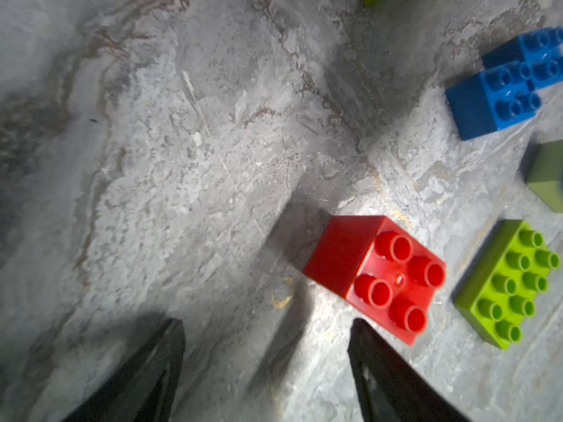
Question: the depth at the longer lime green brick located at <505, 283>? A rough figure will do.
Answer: 13 centimeters.

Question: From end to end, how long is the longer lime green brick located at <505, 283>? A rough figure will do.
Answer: 7 centimeters.

